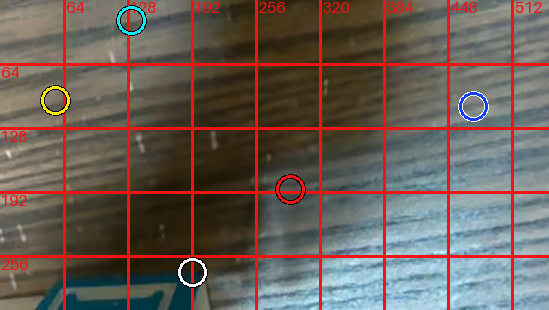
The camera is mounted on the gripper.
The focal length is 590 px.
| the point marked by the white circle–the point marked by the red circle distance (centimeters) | 2.5 |
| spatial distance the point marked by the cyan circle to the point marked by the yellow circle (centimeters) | 2.0 |
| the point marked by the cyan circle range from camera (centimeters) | 9.4 |
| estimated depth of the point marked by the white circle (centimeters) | 11.0 |
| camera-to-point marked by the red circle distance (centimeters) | 10.3 |
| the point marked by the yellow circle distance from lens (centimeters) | 10.0 |
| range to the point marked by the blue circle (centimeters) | 9.6 |
